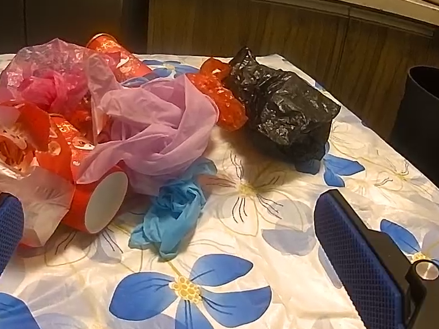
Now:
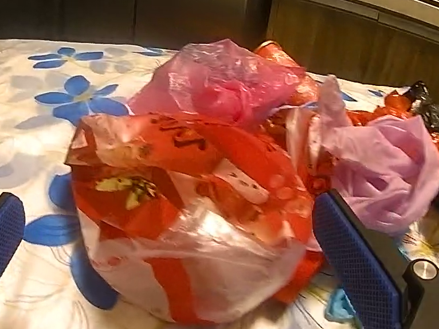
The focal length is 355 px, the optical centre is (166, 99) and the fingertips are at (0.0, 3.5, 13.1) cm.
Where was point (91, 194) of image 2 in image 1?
out of view
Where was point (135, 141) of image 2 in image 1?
out of view
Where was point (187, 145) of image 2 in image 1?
out of view
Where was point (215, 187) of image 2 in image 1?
[5, 144]
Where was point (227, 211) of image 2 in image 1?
[11, 158]
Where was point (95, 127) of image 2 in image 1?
out of view
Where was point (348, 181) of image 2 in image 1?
[123, 133]
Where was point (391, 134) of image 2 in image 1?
[163, 92]
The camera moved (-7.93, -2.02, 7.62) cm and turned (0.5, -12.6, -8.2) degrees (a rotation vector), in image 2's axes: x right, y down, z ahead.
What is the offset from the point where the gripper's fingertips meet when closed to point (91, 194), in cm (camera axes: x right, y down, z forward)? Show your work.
Match in image 1: out of view, so can't triangulate
Estimated depth ~ 16.9 cm
Right of the camera ~ -3.7 cm
Down from the camera ~ 4.7 cm
Offset = (right, down, depth) - fingertips = (-3.7, 4.7, 16.9) - (0.0, 3.5, 13.1) = (-3.7, 1.2, 3.8) cm
Would closing now pinch that exact spot? no
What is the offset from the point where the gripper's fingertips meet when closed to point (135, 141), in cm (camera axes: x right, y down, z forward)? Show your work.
Match in image 1: out of view, so can't triangulate
Estimated depth ~ 17.5 cm
Right of the camera = (x - centre x) * depth / focal length = (135 - 166) * 17.5 / 355 = -1.5 cm
Down from the camera = (y - centre y) * depth / focal length = (141 - 99) * 17.5 / 355 = 2.1 cm
Offset = (right, down, depth) - fingertips = (-1.5, 2.1, 17.5) - (0.0, 3.5, 13.1) = (-1.5, -1.4, 4.4) cm
Would closing now pinch that exact spot? no
